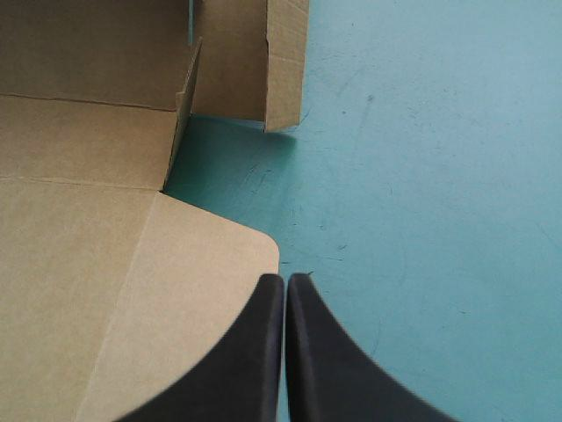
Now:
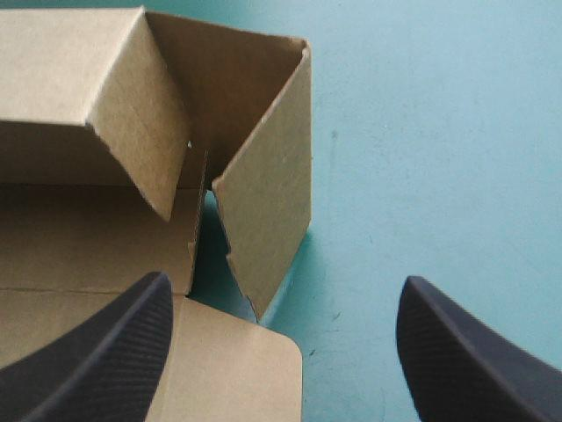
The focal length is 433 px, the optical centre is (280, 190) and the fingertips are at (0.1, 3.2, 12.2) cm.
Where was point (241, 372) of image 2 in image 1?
[213, 259]
